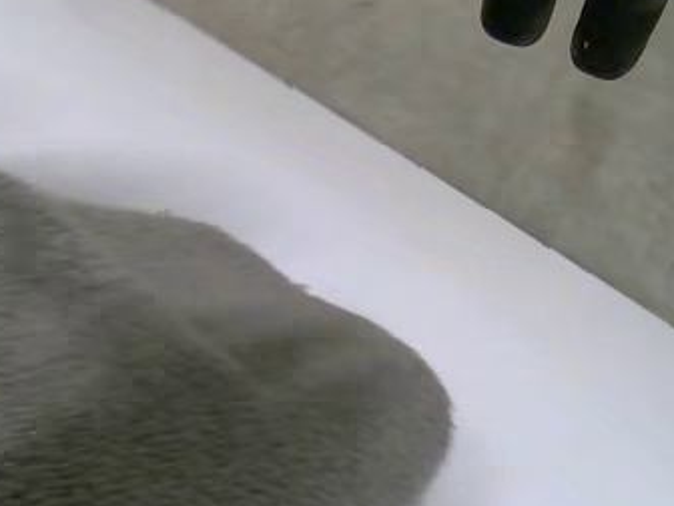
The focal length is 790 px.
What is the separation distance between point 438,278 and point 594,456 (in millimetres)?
159

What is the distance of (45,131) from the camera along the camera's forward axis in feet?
1.63

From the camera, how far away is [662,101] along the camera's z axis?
0.62 m

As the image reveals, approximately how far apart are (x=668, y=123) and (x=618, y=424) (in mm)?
268

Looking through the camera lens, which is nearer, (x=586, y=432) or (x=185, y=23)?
(x=586, y=432)

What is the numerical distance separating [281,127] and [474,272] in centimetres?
21.4

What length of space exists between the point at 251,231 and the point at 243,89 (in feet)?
0.89

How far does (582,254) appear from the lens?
2.197 feet

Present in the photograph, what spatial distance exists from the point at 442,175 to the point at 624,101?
6.54 inches

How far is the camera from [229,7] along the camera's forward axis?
0.81m

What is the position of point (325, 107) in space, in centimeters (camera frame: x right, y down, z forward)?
(-1.2, -14.2, 77.0)

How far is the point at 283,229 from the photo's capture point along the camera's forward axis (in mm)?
504

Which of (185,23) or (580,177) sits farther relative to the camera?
(185,23)

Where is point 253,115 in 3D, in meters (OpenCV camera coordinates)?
(-0.072, -0.117, 0.669)

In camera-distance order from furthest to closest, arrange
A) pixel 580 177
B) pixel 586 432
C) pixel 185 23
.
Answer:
pixel 185 23 → pixel 580 177 → pixel 586 432

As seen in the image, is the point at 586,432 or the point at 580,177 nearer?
the point at 586,432

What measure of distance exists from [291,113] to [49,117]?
9.94 inches

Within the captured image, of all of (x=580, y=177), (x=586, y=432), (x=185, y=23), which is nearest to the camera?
(x=586, y=432)

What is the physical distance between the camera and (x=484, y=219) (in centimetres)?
67.6

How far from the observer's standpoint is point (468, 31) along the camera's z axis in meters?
0.69

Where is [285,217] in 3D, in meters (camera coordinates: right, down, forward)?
(-0.035, -0.023, 0.523)

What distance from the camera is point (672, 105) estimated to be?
0.61 m

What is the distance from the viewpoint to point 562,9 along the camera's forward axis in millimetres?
643
